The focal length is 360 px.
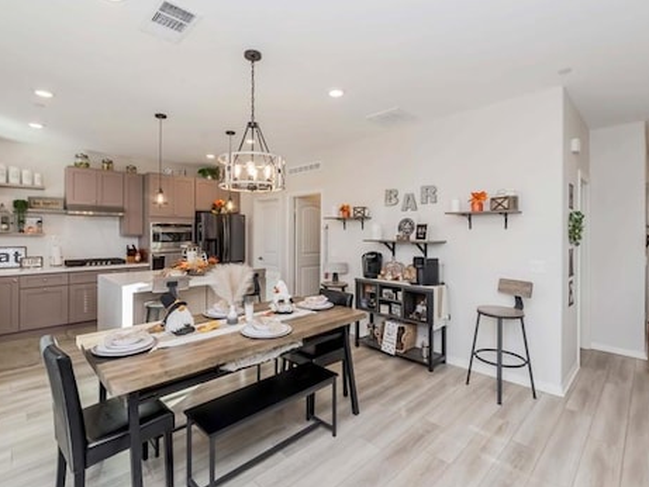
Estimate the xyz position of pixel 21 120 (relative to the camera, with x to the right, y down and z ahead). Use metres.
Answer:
(-3.44, -1.40, 3.85)

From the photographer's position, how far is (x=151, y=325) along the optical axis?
2.38 m

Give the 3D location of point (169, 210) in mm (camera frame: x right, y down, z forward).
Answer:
(-2559, -552, 5751)

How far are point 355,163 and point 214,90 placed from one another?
7.29 ft

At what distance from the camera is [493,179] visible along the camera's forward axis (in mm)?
3572

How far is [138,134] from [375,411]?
4245 millimetres

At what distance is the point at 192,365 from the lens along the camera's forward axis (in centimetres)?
176

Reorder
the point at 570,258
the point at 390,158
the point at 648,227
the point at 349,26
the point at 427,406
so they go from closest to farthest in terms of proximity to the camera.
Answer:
the point at 349,26 → the point at 427,406 → the point at 570,258 → the point at 390,158 → the point at 648,227

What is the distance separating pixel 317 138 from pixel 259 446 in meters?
3.58

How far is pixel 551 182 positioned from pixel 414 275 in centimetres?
154

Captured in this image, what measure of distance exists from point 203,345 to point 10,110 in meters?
3.59

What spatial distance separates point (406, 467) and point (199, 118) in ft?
12.2

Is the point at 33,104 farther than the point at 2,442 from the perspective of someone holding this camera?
Yes

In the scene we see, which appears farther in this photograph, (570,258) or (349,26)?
(570,258)

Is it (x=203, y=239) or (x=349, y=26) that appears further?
(x=203, y=239)

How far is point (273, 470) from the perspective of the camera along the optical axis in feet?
7.12

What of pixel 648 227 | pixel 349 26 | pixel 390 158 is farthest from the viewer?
pixel 648 227

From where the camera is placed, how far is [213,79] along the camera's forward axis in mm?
2858

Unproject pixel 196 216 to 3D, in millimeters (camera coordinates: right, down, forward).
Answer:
(-2232, -484, 6082)

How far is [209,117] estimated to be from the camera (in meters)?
3.82

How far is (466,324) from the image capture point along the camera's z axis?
3.84m

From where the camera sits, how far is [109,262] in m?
5.36

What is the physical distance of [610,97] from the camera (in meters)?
3.37
